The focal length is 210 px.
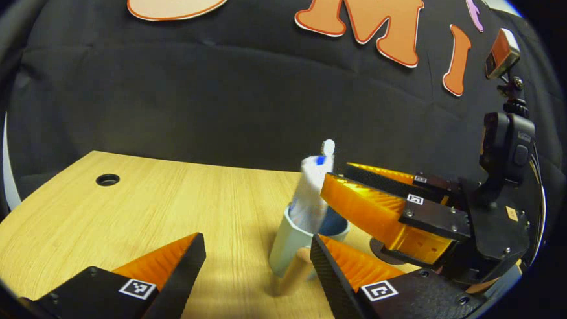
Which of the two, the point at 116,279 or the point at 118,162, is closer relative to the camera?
the point at 116,279

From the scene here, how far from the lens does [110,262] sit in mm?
161

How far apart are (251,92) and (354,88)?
26.0 centimetres

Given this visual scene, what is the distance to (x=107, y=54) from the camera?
0.29 m

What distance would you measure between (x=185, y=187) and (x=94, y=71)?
0.40m

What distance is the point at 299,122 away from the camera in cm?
49.8

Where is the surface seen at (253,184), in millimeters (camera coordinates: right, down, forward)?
(-69, 65, 465)

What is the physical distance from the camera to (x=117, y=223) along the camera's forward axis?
231 mm

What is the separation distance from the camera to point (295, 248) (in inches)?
7.96

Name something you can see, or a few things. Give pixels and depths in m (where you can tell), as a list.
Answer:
- dark round coaster (379, 251)
- tube (312, 193)
- wooden desktop (155, 219): 0.273 m

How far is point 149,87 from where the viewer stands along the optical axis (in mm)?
368

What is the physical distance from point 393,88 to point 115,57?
0.73 m

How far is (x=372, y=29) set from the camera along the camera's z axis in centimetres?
38.6

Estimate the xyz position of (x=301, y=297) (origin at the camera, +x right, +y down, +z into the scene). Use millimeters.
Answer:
(29, 191, 200)

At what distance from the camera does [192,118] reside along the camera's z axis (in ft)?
1.42

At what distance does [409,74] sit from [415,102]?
0.10m

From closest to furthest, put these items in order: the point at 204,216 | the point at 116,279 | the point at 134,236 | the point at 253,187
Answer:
1. the point at 116,279
2. the point at 134,236
3. the point at 204,216
4. the point at 253,187
